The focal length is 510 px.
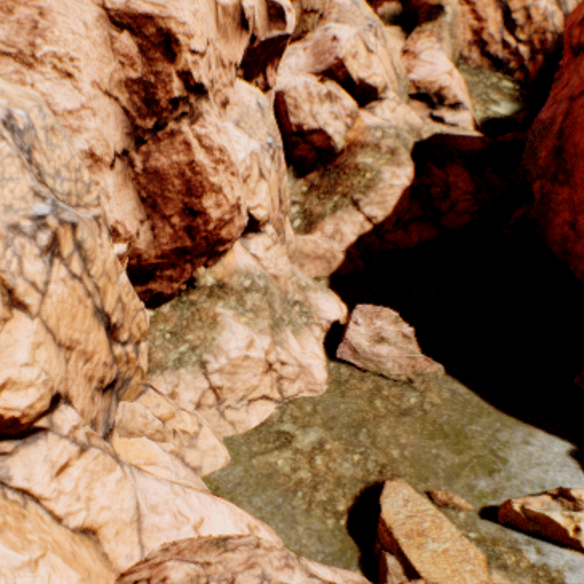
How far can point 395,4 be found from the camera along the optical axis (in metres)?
42.2

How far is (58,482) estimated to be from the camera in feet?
26.2

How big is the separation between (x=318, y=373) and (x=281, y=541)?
6.25 m

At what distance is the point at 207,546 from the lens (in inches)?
345

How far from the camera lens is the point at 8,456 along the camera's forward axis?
7.58 meters

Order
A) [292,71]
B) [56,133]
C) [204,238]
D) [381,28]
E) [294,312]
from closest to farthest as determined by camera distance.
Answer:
[56,133] → [204,238] → [294,312] → [292,71] → [381,28]

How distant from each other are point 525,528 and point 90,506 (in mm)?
10041

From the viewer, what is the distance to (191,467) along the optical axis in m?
13.2

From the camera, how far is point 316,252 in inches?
900

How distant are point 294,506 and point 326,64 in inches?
863

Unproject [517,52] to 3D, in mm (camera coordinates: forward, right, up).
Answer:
(38606, 13726, 14571)

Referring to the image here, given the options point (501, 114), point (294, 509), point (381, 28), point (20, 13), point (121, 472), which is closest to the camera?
point (121, 472)

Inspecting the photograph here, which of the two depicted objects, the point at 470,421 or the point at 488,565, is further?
the point at 470,421

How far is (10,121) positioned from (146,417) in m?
7.43

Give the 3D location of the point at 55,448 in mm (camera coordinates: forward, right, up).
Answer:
(8085, -4113, -2712)

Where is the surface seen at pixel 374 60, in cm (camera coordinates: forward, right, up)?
(2907, 373, 1114)

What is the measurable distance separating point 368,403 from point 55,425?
1042cm

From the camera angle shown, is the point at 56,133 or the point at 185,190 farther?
the point at 185,190

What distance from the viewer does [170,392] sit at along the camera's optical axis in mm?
14133

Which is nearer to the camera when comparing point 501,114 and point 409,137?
point 409,137

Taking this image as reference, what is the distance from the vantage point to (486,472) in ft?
45.6

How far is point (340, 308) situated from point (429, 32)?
25922 mm

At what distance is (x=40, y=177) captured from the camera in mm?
9231
